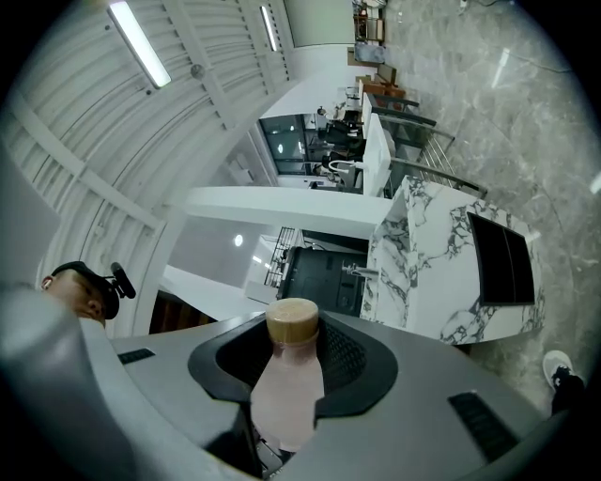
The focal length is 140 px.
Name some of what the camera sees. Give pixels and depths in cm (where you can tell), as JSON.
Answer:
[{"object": "bottle", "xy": [286, 377]}, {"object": "tan cap", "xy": [292, 320], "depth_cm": 8.4}]

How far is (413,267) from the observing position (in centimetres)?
27.7

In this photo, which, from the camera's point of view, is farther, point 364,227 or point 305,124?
point 305,124

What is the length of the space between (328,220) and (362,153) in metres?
2.122

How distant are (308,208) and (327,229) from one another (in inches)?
8.91

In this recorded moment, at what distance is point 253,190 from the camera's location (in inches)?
41.94

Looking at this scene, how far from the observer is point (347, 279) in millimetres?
985

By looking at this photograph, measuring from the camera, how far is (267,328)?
89 millimetres

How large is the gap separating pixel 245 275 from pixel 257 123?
6.101m

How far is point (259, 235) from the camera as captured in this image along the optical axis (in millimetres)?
5591

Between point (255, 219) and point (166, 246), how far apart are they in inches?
43.21

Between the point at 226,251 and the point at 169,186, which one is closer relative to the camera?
the point at 169,186

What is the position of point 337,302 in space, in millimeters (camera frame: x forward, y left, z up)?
(934, -274, -419)

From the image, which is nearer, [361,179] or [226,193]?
[226,193]

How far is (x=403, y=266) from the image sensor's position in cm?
57.5

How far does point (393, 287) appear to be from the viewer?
551mm

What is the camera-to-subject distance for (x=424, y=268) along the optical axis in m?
0.256

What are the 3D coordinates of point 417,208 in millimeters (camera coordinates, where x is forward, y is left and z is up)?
(313, -320, 94)
